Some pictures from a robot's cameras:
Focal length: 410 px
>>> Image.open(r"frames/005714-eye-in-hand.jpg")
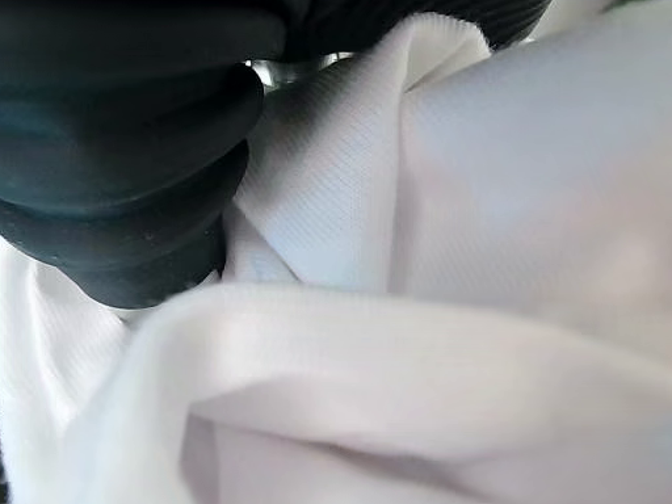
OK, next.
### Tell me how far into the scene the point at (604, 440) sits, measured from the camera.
~7.0 cm

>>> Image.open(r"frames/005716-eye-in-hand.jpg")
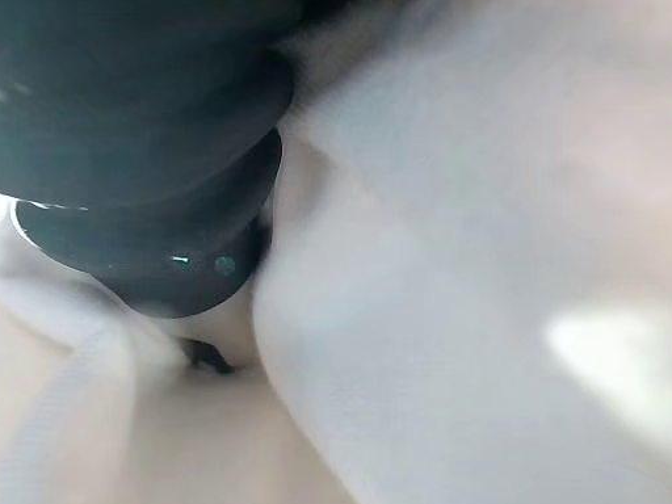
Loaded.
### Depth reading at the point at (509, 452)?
~5.5 cm

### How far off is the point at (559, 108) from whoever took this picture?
~5.5 cm

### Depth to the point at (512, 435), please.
~5.5 cm

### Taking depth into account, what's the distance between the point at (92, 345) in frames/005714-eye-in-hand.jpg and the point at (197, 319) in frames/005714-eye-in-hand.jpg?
~3.1 cm

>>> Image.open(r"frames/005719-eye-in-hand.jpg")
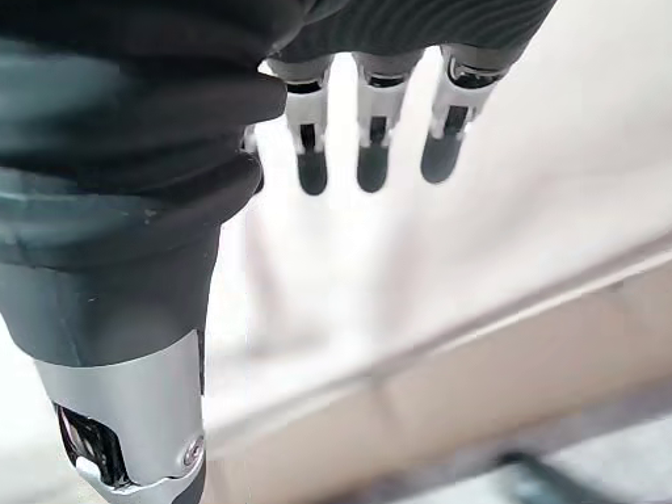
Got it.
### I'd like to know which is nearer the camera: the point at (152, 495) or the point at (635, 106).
the point at (152, 495)

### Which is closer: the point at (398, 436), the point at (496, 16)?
the point at (496, 16)

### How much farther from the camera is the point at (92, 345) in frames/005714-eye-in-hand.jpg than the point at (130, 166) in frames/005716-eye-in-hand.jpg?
2.9 cm

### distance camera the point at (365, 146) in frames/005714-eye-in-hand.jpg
~6.6 cm

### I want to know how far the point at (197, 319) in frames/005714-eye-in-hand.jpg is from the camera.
~6.8 cm

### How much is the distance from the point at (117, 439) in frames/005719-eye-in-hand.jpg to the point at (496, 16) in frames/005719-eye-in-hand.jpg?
~11.7 cm

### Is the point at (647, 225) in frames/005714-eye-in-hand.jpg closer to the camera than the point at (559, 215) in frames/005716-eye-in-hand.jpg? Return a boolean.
false

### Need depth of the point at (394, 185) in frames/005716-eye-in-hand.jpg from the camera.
~6.3 cm

